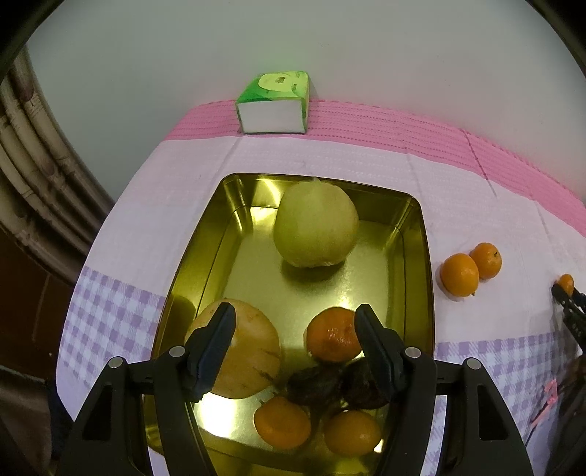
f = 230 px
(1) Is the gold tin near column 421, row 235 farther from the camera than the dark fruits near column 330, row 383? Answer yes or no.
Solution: yes
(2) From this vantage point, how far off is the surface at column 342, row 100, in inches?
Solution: 13.5 in
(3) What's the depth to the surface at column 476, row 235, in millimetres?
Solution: 201 mm
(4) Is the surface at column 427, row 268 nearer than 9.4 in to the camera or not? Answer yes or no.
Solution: yes
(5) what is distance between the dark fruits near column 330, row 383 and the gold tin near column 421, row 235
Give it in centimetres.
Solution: 12.5 cm
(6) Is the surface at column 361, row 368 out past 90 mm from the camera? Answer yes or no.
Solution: yes
